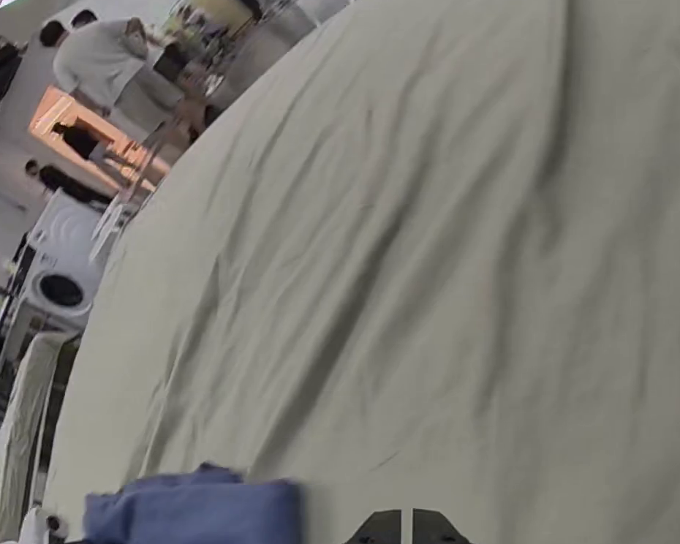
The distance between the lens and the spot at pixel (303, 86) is 65.7 centimeters.
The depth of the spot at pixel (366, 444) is 21.7 centimeters.
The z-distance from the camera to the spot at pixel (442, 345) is 21.7 centimeters.
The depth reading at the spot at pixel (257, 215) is 48.0 centimeters.
